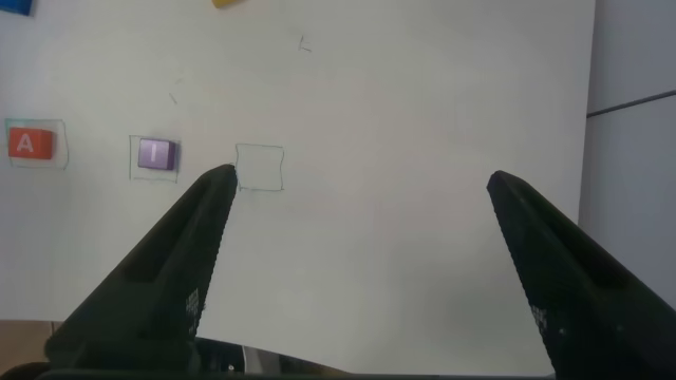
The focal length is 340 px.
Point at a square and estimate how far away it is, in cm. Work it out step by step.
Position in the image: (259, 157)
Endpoints: (258, 189), (260, 144)
Apparent size = √((260 - 258)² + (189 - 144)²) = 45 px
Real size ≈ 4.7 cm
Distance = focal length × real size / apparent size = 340 × 4.7 / 45 = 35.5 cm
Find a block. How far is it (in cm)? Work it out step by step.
Position in the image: (32, 140)
Endpoints: (30, 157), (32, 128)
Apparent size = √((32 - 30)² + (157 - 128)²) = 29 px
Real size ≈ 2.9 cm
Distance = focal length × real size / apparent size = 340 × 2.9 / 29 = 34.0 cm
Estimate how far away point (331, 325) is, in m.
0.373
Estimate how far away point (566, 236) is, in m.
0.094
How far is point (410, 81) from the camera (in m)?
0.369
